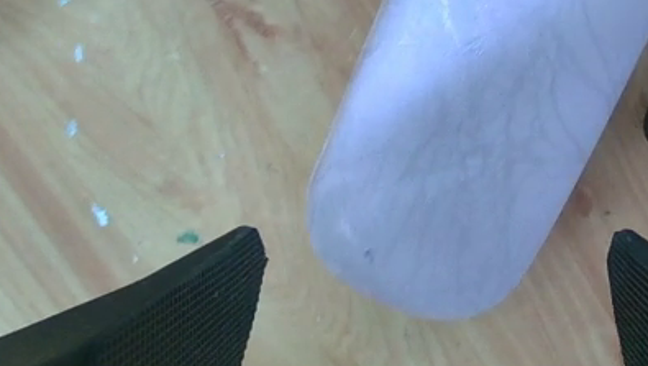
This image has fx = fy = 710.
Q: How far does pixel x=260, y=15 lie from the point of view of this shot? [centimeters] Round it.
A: Pixel x=260, y=15 appears at a camera distance of 20 cm.
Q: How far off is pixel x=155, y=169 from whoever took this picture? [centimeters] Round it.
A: The distance from the camera to pixel x=155, y=169 is 21 cm.
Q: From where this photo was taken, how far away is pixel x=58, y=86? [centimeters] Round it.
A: Seen from the camera, pixel x=58, y=86 lies at a depth of 21 cm.
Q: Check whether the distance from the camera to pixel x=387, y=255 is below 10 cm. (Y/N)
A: N
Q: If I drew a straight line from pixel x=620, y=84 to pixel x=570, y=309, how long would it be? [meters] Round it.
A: The real-world distance between pixel x=620, y=84 and pixel x=570, y=309 is approximately 0.08 m.
